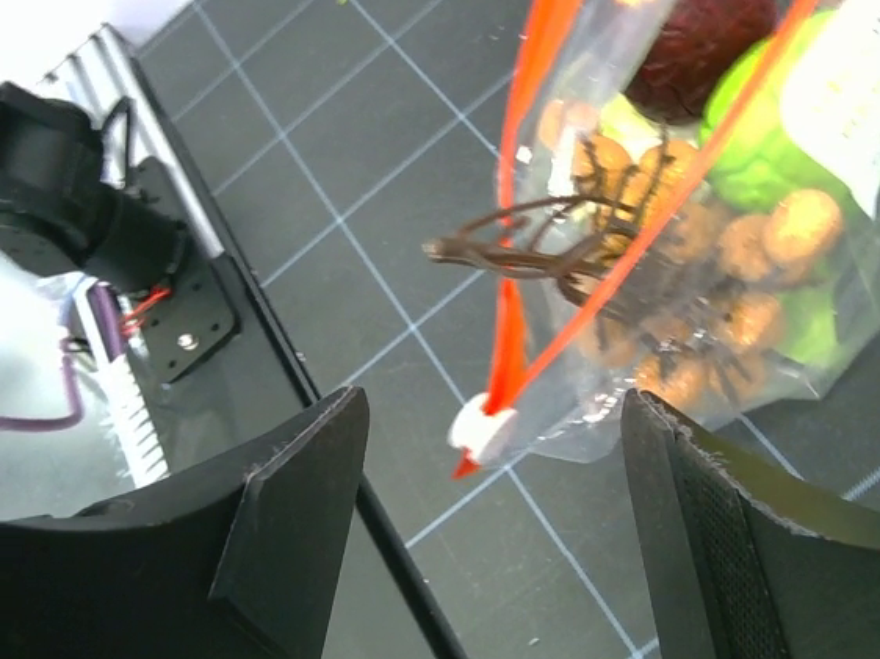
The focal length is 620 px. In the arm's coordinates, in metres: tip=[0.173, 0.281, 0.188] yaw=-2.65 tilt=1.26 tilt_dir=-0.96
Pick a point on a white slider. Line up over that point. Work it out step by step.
White slider: pixel (489, 434)
Going straight down, the gripper lands at: (614, 488)
Gap right in the image ≈ -0.013 m
Gap up in the image ≈ 0.000 m
Image right, in the arm's axes = (cos(yaw), sin(yaw)) = (cos(-2.65), sin(-2.65)) = (-0.882, -0.472)
Image up, in the arm's axes = (-sin(yaw), cos(yaw)) = (0.472, -0.882)
Move = gap right × image right + gap up × image up = -0.013 × (-0.882, -0.472) + 0.000 × (0.472, -0.882) = (0.011, 0.006) m
Target = tip + move = (0.173, 0.281) + (0.011, 0.006) = (0.184, 0.287) m
Length of the move = √(0.011² + 0.006²) = 0.013 m
Lined up already (within 0.02 m)? 0.013 < 0.02, so yes
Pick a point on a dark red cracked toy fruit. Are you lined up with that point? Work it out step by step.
Dark red cracked toy fruit: pixel (725, 10)
Going straight down, the gripper lands at: (614, 488)
Gap right in the image ≈ 0.071 m
Gap up in the image ≈ 0.145 m
Image right, in the arm's axes = (cos(yaw), sin(yaw)) = (cos(-2.65), sin(-2.65)) = (-0.882, -0.472)
Image up, in the arm's axes = (-sin(yaw), cos(yaw)) = (0.472, -0.882)
Move = gap right × image right + gap up × image up = 0.071 × (-0.882, -0.472) + 0.145 × (0.472, -0.882) = (0.006, -0.161) m
Target = tip + move = (0.173, 0.281) + (0.006, -0.161) = (0.179, 0.120) m
Length of the move = √(0.006² + (-0.161)²) = 0.161 m
Lined up (within 0.02 m)? 0.161 ≥ 0.02, so no
